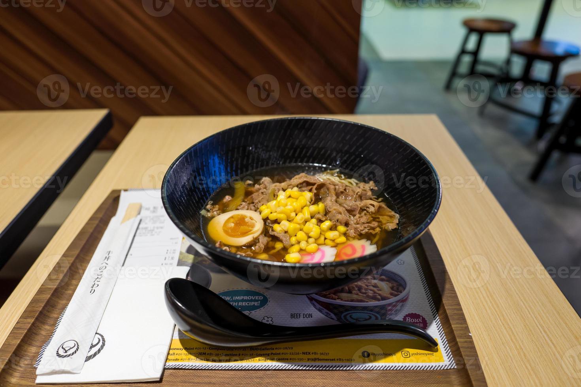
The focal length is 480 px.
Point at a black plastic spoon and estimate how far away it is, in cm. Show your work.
Position in the image: (251, 331)
Edges: (168, 308), (435, 343)
Size in pixels = √((435 - 168)² + (343 - 308)²) = 269 px
Actual size ≈ 18.3 cm
Distance from the camera = focal length · actual size / size in pixels = 480 · 18.3 / 269 = 32.7 cm
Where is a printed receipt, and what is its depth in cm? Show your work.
Position in the image: (151, 231)
Edges: (140, 190), (161, 265)
Size in pixels = √((161 - 140)² + (265 - 190)²) = 78 px
Actual size ≈ 7.0 cm
Distance from the camera = focal length · actual size / size in pixels = 480 · 7.0 / 78 = 43.1 cm
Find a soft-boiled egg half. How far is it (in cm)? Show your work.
Position in the image: (236, 227)
Edges: (208, 230), (264, 224)
Size in pixels = √((264 - 208)² + (230 - 224)²) = 56 px
Actual size ≈ 4.4 cm
Distance from the camera = focal length · actual size / size in pixels = 480 · 4.4 / 56 = 37.7 cm
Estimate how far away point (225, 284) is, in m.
0.375
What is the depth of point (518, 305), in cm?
36.2
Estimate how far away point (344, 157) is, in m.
0.453
